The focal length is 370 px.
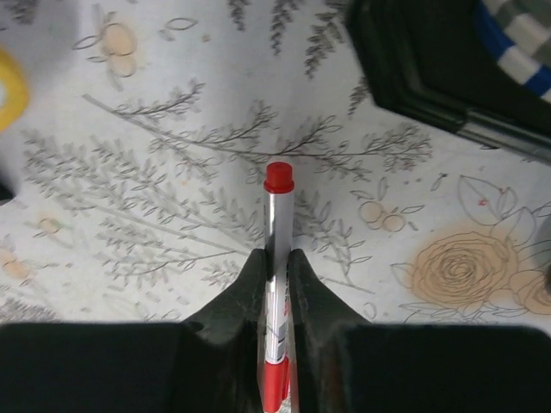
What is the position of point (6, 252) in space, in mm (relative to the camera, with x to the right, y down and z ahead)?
(-131, 22, 181)

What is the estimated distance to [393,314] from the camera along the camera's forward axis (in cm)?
17.0

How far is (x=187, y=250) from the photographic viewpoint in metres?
0.17

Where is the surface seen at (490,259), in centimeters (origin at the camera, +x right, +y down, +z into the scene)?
(8.6, 2.1, 14.7)

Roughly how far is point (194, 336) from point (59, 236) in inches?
6.48

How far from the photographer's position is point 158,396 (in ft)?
0.10

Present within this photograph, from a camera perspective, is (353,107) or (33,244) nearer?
(353,107)

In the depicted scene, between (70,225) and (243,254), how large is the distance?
7.9 centimetres

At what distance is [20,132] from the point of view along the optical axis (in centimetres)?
14.3

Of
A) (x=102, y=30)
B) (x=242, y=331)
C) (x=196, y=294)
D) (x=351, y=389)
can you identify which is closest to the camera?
(x=351, y=389)

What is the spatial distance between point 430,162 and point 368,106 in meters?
0.03

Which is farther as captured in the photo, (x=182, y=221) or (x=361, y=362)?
(x=182, y=221)

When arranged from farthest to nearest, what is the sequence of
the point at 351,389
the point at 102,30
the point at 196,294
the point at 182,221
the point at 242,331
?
the point at 196,294, the point at 182,221, the point at 102,30, the point at 242,331, the point at 351,389

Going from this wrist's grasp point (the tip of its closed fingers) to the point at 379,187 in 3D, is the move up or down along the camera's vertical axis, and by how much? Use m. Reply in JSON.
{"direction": "up", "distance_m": 0.027}

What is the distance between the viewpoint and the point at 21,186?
157 millimetres

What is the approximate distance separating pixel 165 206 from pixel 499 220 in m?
0.13

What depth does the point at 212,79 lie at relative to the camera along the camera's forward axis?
123 mm

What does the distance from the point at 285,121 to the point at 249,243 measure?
5.6 cm

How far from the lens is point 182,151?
139mm

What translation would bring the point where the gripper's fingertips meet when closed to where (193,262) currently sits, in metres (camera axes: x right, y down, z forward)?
(-0.038, 0.005, 0.020)

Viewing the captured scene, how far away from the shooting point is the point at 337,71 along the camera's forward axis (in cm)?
11.7

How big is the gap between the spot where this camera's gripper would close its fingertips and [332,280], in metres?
0.03

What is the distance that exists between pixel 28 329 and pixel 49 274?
0.18 meters

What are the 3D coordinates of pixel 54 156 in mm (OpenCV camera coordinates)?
(-87, -20, 147)

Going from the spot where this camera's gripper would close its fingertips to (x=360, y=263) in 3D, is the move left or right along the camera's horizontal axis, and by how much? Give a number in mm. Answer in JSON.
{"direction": "right", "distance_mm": 35}

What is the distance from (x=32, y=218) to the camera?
167mm
